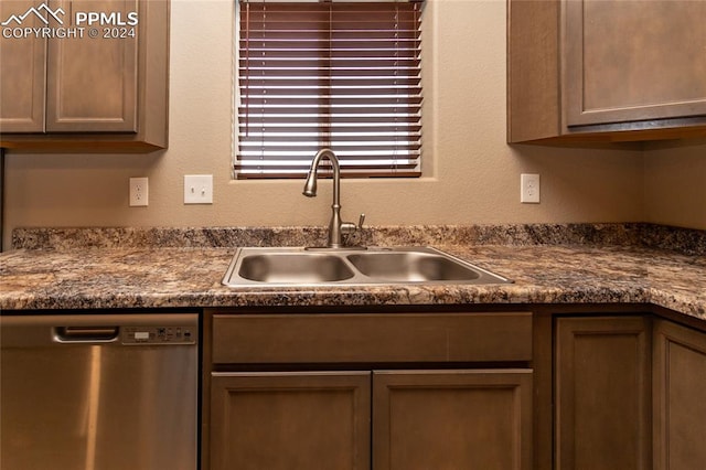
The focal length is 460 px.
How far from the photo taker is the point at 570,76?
1437mm

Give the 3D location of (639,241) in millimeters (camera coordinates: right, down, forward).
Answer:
(1148, 24, 1837)

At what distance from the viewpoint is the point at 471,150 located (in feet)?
5.93

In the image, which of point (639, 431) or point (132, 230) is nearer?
point (639, 431)

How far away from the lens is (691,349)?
3.18 feet

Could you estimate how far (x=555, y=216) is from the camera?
184 cm

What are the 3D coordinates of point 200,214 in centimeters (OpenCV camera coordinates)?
(-59, -8, 175)

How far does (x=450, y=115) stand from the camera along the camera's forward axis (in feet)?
5.91

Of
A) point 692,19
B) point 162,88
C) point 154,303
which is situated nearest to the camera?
point 154,303

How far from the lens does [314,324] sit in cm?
105

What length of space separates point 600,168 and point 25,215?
2236 millimetres

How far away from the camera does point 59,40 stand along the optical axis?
1411mm

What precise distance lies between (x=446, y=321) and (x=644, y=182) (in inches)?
51.6

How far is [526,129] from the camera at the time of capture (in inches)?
66.0

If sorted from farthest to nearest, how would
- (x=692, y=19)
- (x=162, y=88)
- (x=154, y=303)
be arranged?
(x=162, y=88) → (x=692, y=19) → (x=154, y=303)

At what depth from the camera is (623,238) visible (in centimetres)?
183

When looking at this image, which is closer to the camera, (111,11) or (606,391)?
(606,391)

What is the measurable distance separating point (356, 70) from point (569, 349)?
1.32 m

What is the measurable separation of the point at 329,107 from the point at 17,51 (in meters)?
1.04

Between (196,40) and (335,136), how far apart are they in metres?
0.63

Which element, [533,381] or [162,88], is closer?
[533,381]

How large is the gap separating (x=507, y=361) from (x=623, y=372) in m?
0.28

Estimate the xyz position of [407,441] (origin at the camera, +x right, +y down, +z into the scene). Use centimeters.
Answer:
(13, 48, 106)
